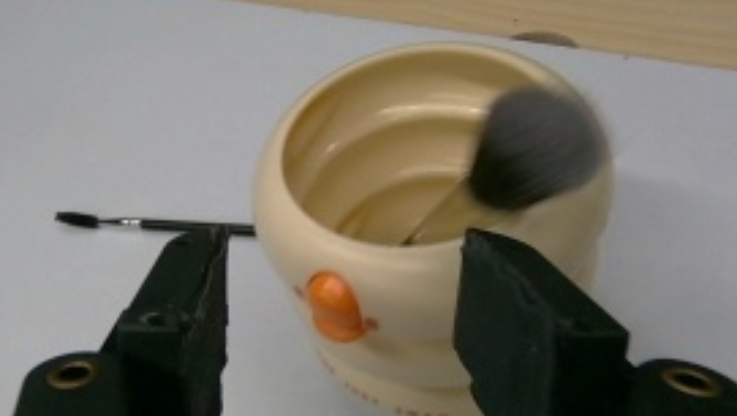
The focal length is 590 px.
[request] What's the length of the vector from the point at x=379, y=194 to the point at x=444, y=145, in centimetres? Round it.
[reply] Approximately 3 cm
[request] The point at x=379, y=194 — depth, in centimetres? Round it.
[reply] Approximately 23 cm
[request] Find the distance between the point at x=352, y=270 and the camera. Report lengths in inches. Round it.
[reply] Approximately 6 in
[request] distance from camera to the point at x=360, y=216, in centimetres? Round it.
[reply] Approximately 22 cm
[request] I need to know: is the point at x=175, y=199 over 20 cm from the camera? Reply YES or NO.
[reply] YES
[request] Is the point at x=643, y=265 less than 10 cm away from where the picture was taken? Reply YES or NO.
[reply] NO
